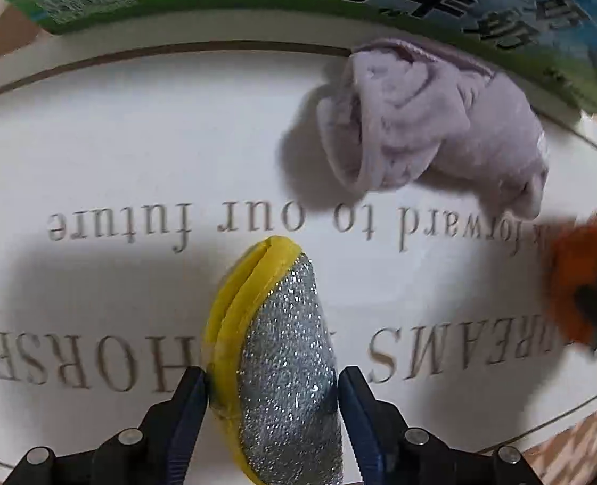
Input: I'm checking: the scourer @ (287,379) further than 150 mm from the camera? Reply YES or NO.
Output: NO
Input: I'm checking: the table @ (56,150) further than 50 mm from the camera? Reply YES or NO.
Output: YES
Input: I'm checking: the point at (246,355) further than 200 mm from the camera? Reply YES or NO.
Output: NO
